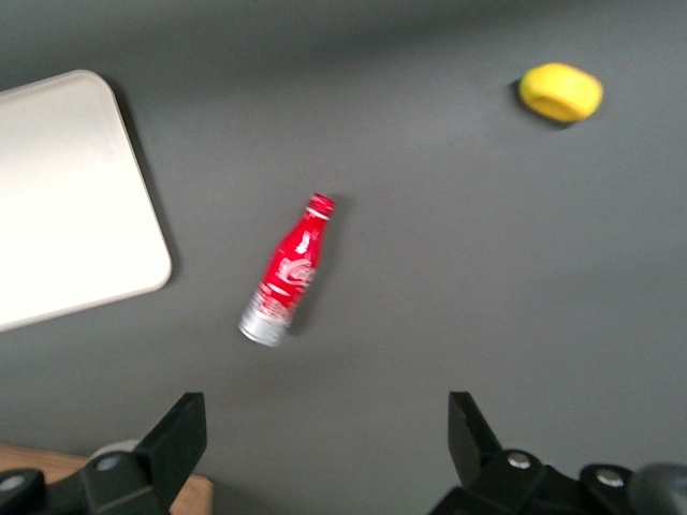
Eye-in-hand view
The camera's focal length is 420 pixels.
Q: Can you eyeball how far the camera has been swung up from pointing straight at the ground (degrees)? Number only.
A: 9
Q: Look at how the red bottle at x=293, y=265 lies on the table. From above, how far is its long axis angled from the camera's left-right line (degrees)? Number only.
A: 61
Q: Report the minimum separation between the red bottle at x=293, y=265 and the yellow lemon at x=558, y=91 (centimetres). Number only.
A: 23.9
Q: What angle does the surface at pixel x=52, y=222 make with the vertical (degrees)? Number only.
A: 90
